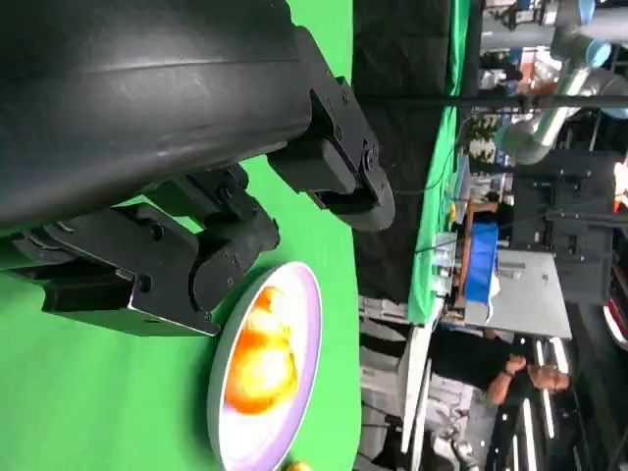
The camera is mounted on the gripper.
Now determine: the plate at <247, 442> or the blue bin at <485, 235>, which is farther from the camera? blue bin
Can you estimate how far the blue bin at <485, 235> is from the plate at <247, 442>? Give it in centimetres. 103
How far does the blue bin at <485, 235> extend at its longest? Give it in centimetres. 25
